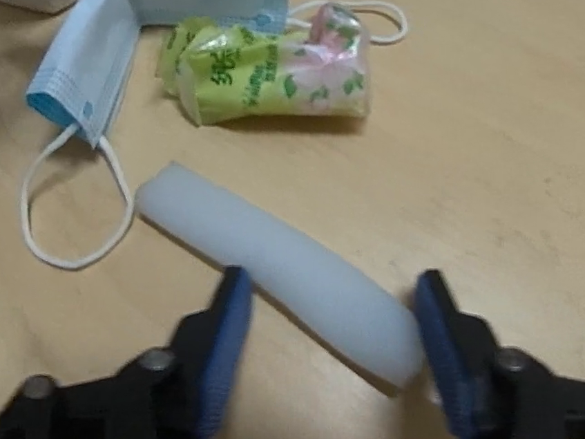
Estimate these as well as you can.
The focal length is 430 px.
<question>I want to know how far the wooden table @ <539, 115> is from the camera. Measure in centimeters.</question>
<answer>18.0 centimeters</answer>
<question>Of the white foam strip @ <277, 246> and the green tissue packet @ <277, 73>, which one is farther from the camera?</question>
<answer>the green tissue packet</answer>
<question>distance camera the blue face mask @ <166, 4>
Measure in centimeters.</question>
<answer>18.4 centimeters</answer>
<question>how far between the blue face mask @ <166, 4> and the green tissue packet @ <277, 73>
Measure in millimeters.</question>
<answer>81 millimeters</answer>
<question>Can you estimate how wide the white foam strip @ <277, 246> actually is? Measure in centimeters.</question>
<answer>2.3 centimeters</answer>
